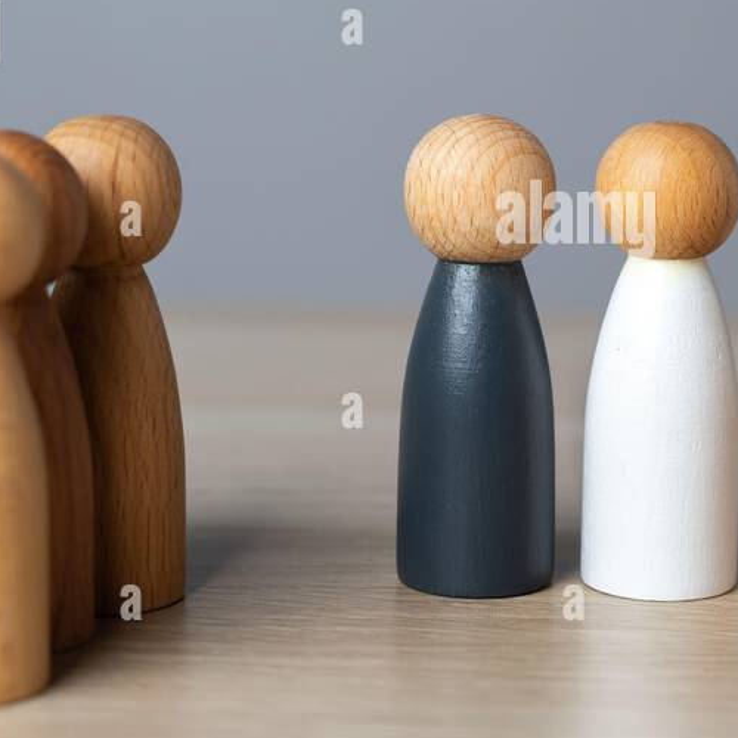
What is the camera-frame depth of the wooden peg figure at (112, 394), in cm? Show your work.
Edge pixels: (112, 114), (140, 611)
Physical span parallel to the image plane ≈ 6.5 cm
Span in the image = √((140 − 112)² + (611 − 114)²) = 498 px
Focal length ≈ 2240 px
Distance from the camera = focal length × physical span / span in the image = 2240 × 6.5 / 498 = 29.2 cm
